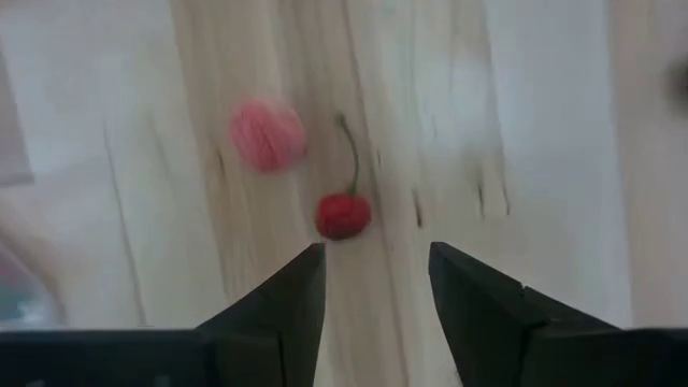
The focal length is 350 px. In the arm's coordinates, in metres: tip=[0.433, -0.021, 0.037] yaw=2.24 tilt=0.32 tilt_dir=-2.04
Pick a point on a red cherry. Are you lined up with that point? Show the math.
Red cherry: pixel (344, 215)
Going straight down, the gripper lands at: (382, 229)
Offset right in the picture ≈ -0.015 m
Offset up in the picture ≈ 0.008 m
Picture right, in the arm's axes = (cos(yaw), sin(yaw)) = (cos(2.24), sin(2.24)) = (-0.620, 0.784)
Picture up, in the arm's axes = (-sin(yaw), cos(yaw)) = (-0.784, -0.620)
Move = offset right · picture right + offset up · picture up = -0.015 · (-0.620, 0.784) + 0.008 · (-0.784, -0.620) = (0.003, -0.017) m
Target = tip + move = (0.433, -0.021) + (0.003, -0.017) = (0.436, -0.038) m
Length of the move = √(0.003² + (-0.017)²) = 0.017 m
Lined up (within 0.02 m)? 0.017 < 0.02, so yes
